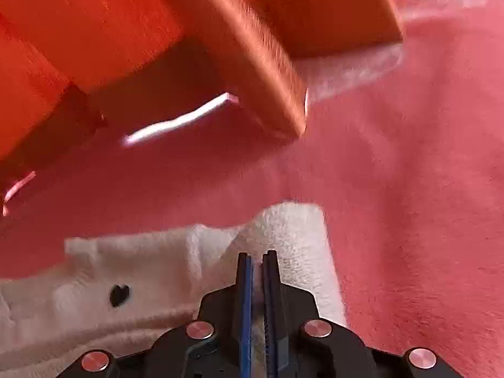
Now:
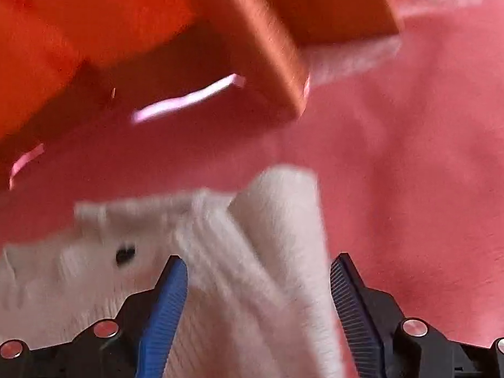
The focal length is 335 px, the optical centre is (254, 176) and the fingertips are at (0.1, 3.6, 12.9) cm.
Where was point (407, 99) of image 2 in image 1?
[415, 113]
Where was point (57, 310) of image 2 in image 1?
[53, 349]
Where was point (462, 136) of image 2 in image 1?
[478, 152]
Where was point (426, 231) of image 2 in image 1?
[445, 264]
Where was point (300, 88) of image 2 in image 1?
[299, 106]
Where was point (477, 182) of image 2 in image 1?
[496, 204]
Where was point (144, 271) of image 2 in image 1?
[139, 316]
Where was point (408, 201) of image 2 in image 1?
[424, 229]
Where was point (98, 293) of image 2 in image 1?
[93, 337]
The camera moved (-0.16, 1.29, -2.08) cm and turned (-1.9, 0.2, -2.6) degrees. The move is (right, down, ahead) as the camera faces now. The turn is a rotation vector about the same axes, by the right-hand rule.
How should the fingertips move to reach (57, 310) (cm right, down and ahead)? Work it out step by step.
Same point in image 1: (53, 349)
Lens distortion: too large to triangulate
Depth by eye ≈ 21.1 cm
Right of the camera ≈ -15.3 cm
Down from the camera ≈ 10.4 cm
From the fingertips = (right, down, depth) - fingertips = (-15.3, 10.4, 21.1) - (0.1, 3.6, 12.9) = (-15.4, 6.8, 8.2) cm
Between the fingers? no
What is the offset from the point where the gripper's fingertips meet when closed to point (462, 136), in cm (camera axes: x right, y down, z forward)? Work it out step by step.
Same point in image 1: (478, 152)
Lens distortion: too large to triangulate
Depth by eye ≈ 19.6 cm
Right of the camera ≈ 14.2 cm
Down from the camera ≈ -2.7 cm
From the fingertips = (right, down, depth) - fingertips = (14.2, -2.7, 19.6) - (0.1, 3.6, 12.9) = (14.1, -6.3, 6.7) cm
Between the fingers? no
